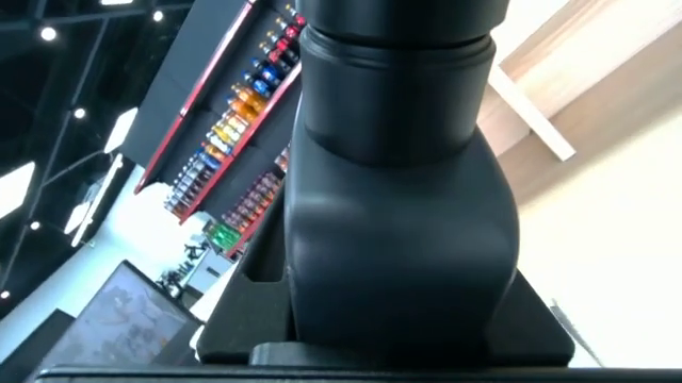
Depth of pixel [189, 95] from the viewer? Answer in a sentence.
Looking through the camera, pixel [189, 95] is about 2059 mm away.
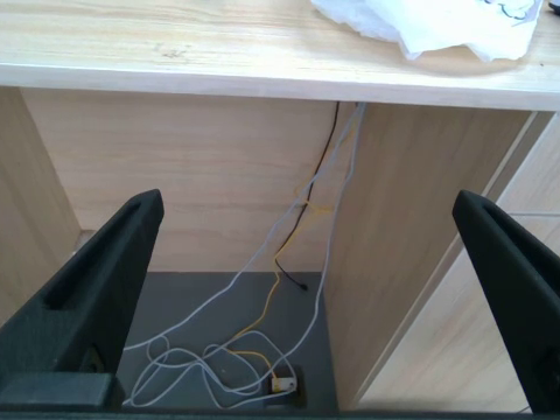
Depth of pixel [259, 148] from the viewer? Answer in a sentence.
Looking through the camera, pixel [259, 148] is about 985 mm away.
